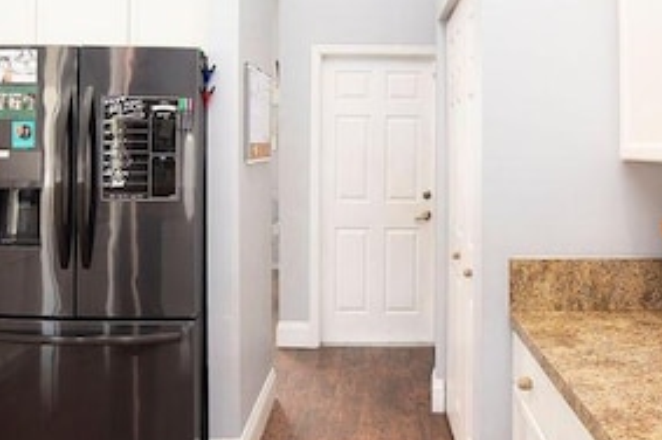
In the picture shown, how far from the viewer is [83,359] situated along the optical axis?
287 centimetres

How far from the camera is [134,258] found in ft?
9.30

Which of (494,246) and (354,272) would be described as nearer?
(494,246)

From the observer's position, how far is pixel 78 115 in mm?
2801

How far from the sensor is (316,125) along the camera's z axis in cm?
496

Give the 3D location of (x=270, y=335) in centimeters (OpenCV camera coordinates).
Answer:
(-32, 62, 391)

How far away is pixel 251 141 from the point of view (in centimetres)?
323

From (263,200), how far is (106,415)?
125 cm

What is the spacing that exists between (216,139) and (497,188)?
1463mm

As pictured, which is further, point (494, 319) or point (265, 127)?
point (265, 127)

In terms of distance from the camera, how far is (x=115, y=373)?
9.42 feet

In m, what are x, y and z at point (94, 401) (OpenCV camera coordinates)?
(-0.91, 0.70, 2.89)

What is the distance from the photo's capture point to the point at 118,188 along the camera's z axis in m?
2.81

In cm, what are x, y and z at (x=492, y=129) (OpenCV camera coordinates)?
(45, -25, 191)

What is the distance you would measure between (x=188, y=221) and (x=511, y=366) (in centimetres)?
142

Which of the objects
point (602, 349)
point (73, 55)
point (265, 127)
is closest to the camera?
point (602, 349)

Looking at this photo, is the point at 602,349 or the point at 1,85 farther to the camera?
the point at 1,85

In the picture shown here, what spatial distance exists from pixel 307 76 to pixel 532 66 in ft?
10.4

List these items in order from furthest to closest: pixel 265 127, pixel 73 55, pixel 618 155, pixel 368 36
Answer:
1. pixel 368 36
2. pixel 265 127
3. pixel 73 55
4. pixel 618 155

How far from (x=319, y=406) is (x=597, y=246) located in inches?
92.6

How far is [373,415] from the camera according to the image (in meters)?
3.77

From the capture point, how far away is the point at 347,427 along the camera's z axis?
142 inches

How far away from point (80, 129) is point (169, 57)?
44cm
